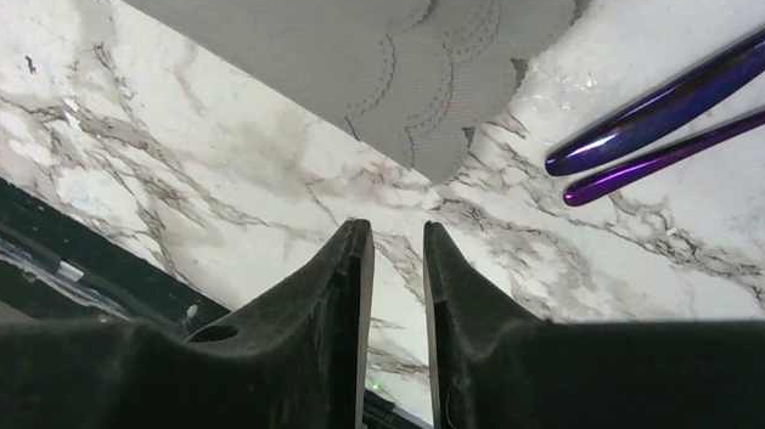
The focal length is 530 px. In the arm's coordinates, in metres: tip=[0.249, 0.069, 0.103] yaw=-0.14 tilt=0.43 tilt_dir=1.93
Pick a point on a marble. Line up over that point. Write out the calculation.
Marble: pixel (80, 100)
Going straight down, the gripper lands at: (449, 109)
Error right in the image ≈ -0.193 m
Error up in the image ≈ -0.011 m
Image right, in the arm's axes = (cos(yaw), sin(yaw)) = (cos(-0.14), sin(-0.14)) = (0.990, -0.140)
Image up, in the arm's axes = (-sin(yaw), cos(yaw)) = (0.140, 0.990)
Move = error right × image right + error up × image up = -0.193 × (0.990, -0.140) + (-0.011) × (0.140, 0.990) = (-0.193, 0.016) m
New position = tip + move = (0.249, 0.069) + (-0.193, 0.016) = (0.056, 0.085) m
Distance to move = √((-0.193)² + 0.016²) = 0.194 m
Lined up to begin with (within 0.02 m)? 0.194 ≥ 0.02, so no
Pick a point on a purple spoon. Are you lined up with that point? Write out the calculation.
Purple spoon: pixel (603, 181)
Going straight down, the gripper lands at: (449, 109)
Error right in the image ≈ 0.068 m
Error up in the image ≈ -0.028 m
Image right, in the arm's axes = (cos(yaw), sin(yaw)) = (cos(-0.14), sin(-0.14)) = (0.990, -0.140)
Image up, in the arm's axes = (-sin(yaw), cos(yaw)) = (0.140, 0.990)
Move = error right × image right + error up × image up = 0.068 × (0.990, -0.140) + (-0.028) × (0.140, 0.990) = (0.063, -0.037) m
New position = tip + move = (0.249, 0.069) + (0.063, -0.037) = (0.312, 0.032) m
Distance to move = √(0.063² + (-0.037)²) = 0.073 m
Lined up (within 0.02 m)? 0.073 ≥ 0.02, so no
